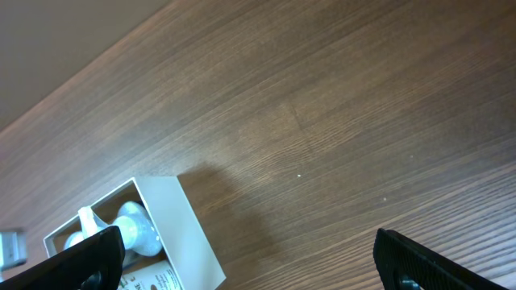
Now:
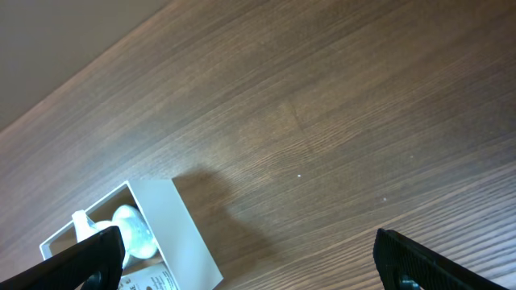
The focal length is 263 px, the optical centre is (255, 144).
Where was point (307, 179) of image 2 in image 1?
[307, 179]
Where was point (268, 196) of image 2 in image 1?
[268, 196]
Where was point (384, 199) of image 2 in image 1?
[384, 199]
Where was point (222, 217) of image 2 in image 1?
[222, 217]
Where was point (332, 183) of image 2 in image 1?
[332, 183]
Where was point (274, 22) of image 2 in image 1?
[274, 21]
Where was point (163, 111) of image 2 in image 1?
[163, 111]
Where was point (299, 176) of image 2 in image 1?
[299, 175]
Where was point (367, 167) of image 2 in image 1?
[367, 167]
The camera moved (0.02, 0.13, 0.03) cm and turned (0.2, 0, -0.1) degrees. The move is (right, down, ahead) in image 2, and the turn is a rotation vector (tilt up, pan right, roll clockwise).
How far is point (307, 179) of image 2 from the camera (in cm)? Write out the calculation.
In image 1: (307, 179)
Lens distortion: small
With the camera's turn undone = (307, 179) rotated by (-0.2, 0, 0.1) degrees = (307, 180)
Shift in y = 180 - 179 = 1 px, too small to triangulate
Depth by eye ~ 38.7 cm
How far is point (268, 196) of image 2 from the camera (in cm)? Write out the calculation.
In image 1: (268, 196)
Lens distortion: small
With the camera's turn undone = (268, 196) rotated by (-0.2, 0, 0.1) degrees = (268, 197)
Shift in y = 197 - 196 = 1 px, too small to triangulate
Depth by eye ~ 40.0 cm
